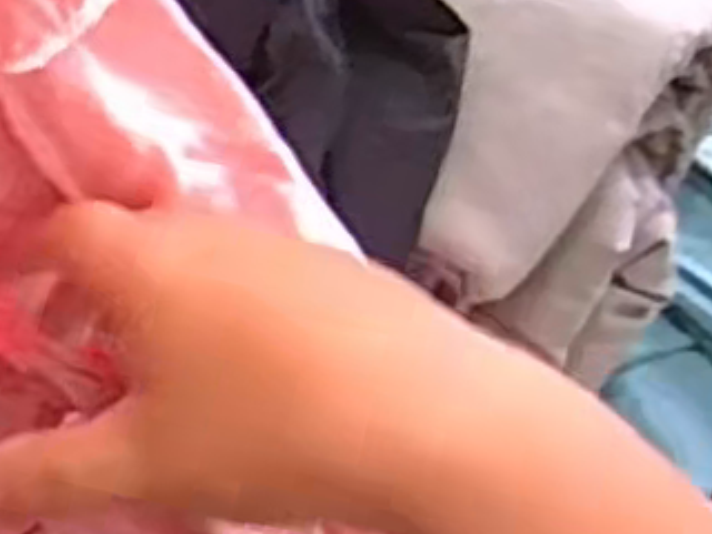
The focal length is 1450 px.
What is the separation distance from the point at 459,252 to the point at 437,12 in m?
0.099

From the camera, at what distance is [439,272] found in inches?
24.46

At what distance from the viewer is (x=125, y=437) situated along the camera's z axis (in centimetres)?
34.4

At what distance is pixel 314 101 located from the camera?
1.984 ft

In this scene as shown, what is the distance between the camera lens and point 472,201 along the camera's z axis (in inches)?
23.27

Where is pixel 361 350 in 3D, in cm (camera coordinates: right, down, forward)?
(0.1, 1.8, 32.8)

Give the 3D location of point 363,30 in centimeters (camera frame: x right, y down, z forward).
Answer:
(0.3, -9.8, 60.1)

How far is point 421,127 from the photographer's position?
60.4 cm

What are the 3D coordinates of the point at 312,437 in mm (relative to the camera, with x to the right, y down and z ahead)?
(-10, 37, 323)

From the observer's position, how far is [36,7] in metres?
0.332

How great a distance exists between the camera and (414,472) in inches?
12.45

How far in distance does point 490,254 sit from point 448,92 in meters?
0.072

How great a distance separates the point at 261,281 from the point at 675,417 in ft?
1.386

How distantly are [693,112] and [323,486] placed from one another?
0.435 meters

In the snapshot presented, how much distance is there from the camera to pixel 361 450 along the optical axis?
0.320 metres

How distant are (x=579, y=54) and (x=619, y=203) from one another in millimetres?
69

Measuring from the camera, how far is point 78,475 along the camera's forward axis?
0.352 m
